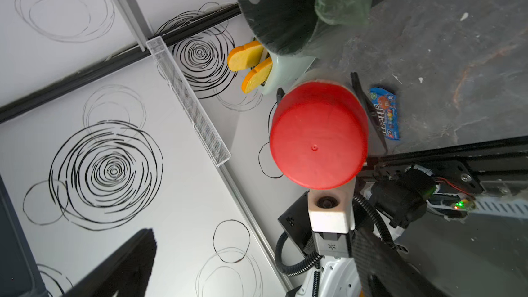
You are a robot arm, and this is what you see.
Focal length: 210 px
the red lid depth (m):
0.129
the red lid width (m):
0.059
